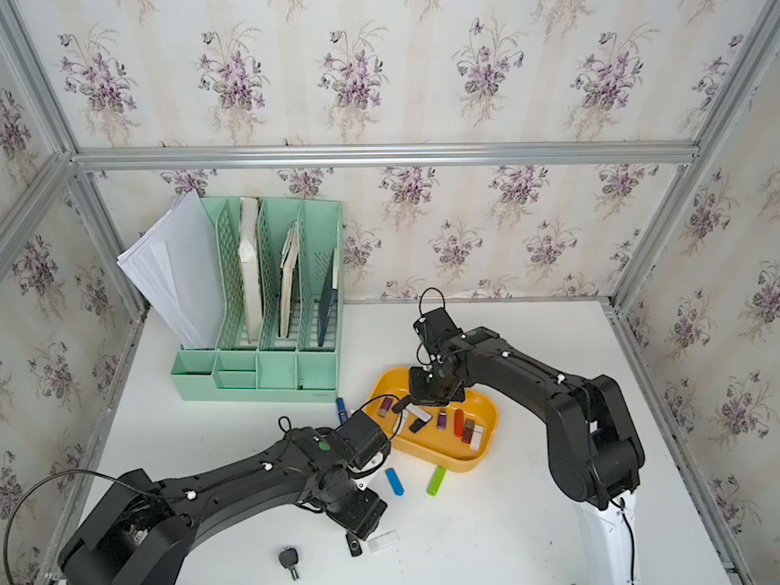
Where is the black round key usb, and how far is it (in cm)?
(287, 558), 81.5 cm
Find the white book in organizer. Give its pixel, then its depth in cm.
(253, 324), 107.5 cm
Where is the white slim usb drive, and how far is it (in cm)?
(424, 530), 88.2 cm
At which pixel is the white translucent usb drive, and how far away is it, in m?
(385, 539), 0.867 m
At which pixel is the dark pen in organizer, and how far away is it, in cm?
(321, 334), 112.2 cm
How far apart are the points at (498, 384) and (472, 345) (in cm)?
6.8
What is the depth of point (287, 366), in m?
1.041
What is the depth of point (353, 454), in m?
0.673
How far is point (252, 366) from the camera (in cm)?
101.7
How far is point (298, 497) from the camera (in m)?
0.583
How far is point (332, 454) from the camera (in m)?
0.620
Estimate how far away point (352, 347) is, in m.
1.148
